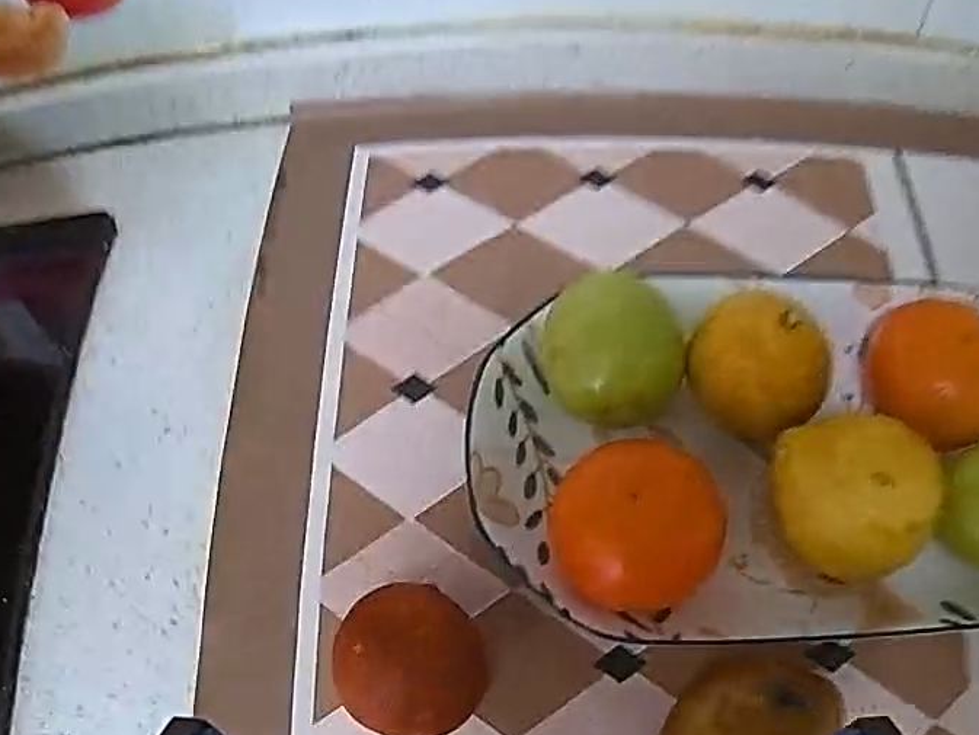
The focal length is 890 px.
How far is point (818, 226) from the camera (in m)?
0.417
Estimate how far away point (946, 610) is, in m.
0.315
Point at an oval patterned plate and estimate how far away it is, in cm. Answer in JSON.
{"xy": [522, 435], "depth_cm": 35.7}
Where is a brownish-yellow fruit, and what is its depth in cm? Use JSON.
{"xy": [749, 731], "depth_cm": 26.5}
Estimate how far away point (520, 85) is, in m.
0.445
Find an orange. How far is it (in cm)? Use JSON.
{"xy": [636, 527], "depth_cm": 29.6}
